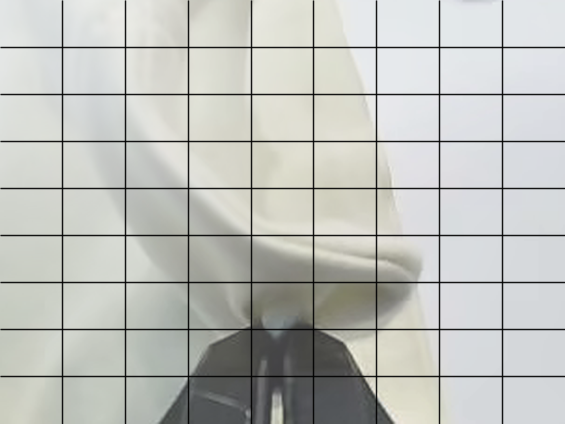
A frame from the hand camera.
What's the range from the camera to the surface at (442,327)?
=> roughly 18.7 centimeters
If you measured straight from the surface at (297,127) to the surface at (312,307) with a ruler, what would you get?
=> roughly 11.2 centimeters
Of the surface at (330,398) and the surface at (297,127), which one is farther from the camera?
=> the surface at (297,127)
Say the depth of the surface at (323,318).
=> roughly 8.9 centimeters
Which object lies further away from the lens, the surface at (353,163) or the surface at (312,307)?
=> the surface at (353,163)
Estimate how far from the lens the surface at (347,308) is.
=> roughly 9.1 centimeters
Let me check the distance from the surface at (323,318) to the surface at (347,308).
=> roughly 0.4 centimeters
